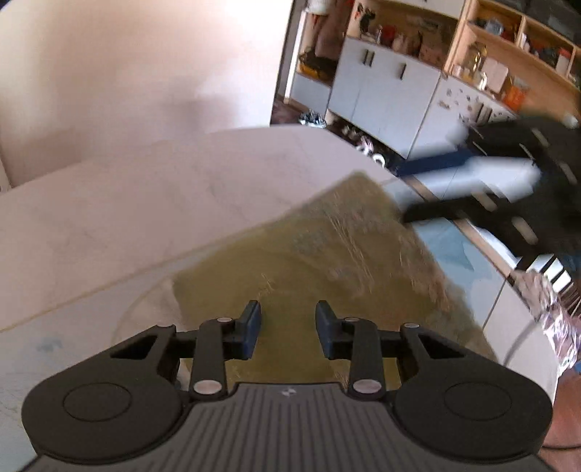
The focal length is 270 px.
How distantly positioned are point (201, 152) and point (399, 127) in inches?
72.03

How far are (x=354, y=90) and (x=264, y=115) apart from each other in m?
1.21

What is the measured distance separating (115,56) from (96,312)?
2.930ft

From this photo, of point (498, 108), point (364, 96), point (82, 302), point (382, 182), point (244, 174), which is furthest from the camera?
point (364, 96)

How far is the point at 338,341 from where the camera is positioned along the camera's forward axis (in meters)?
0.09

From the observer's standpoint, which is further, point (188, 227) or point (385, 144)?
point (385, 144)

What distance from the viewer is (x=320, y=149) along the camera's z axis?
0.48m

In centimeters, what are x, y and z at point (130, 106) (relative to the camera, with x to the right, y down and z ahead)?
(-57.8, -49.6, 76.6)

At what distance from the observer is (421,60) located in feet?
4.69

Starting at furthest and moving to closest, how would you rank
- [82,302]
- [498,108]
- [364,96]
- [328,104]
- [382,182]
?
[328,104] > [364,96] > [498,108] > [382,182] > [82,302]

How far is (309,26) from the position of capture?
2.06 meters

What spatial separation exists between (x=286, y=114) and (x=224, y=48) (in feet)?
5.34

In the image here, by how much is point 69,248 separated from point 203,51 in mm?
928

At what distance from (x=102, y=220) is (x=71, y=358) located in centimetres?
16.8

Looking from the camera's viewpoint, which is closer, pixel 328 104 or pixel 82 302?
pixel 82 302

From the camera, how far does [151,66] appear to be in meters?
0.71

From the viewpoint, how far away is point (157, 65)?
0.73m

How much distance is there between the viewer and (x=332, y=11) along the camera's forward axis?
184.5 centimetres

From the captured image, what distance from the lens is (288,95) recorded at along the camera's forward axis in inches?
103.33

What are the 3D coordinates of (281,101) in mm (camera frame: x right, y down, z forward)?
(-98, -1516, 2619)

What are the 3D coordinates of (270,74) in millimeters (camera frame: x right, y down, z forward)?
(-93, -760, 1048)

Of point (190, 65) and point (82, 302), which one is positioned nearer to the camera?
point (82, 302)

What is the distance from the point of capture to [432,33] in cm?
140.7
